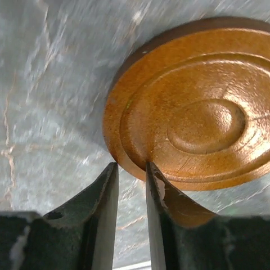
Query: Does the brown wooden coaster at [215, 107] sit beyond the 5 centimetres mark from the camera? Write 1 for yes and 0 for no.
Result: 1
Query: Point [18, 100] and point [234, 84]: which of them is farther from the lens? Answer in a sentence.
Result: Checking point [18, 100] against point [234, 84], the farther from the camera turns out to be point [18, 100].
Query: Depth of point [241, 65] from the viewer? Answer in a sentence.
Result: Point [241, 65] is at a depth of 10.3 centimetres.
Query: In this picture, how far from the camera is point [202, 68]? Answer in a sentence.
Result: Point [202, 68] has a depth from the camera of 10.5 centimetres.
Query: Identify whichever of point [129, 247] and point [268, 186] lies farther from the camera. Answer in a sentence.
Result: Measured from the camera, the farther of point [129, 247] and point [268, 186] is point [129, 247].
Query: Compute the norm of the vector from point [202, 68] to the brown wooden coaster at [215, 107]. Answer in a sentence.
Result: A straight line from point [202, 68] to the brown wooden coaster at [215, 107] would be 2.5 centimetres long.
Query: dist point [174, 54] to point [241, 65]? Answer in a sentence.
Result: The distance from point [174, 54] to point [241, 65] is 3.0 centimetres.
